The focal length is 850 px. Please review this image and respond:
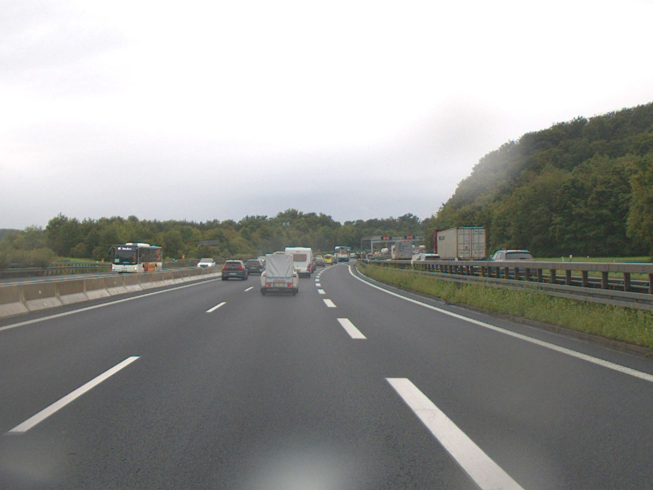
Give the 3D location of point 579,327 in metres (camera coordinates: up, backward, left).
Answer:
(-1.76, -19.14, -5.66)

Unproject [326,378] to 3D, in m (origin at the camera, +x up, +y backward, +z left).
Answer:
(-1.69, -11.19, 0.01)

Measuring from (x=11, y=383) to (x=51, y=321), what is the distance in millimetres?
10828

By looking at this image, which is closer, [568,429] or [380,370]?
[568,429]

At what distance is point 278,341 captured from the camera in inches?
650

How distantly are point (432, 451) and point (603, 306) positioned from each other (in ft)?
44.5

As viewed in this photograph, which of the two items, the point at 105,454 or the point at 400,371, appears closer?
the point at 105,454

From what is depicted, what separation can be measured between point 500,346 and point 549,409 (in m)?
6.64

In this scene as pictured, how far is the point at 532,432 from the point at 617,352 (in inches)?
317

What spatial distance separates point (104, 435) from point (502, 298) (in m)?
20.2

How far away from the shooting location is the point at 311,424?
8023mm

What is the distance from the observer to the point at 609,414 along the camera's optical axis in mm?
8821

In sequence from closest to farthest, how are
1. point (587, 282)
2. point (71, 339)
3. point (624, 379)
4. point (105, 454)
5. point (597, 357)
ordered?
point (105, 454)
point (624, 379)
point (597, 357)
point (71, 339)
point (587, 282)

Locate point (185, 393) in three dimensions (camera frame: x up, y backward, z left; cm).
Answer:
(-168, -999, 167)

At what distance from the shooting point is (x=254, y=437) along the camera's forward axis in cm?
738

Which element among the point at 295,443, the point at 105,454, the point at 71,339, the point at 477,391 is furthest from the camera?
the point at 71,339

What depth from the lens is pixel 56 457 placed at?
21.6ft

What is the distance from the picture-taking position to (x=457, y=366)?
12.9 meters

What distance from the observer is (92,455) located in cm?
663

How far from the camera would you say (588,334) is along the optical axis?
18.3 metres

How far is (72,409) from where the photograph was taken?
28.6 ft

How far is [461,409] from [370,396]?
4.00 feet

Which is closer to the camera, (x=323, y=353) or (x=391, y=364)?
(x=391, y=364)
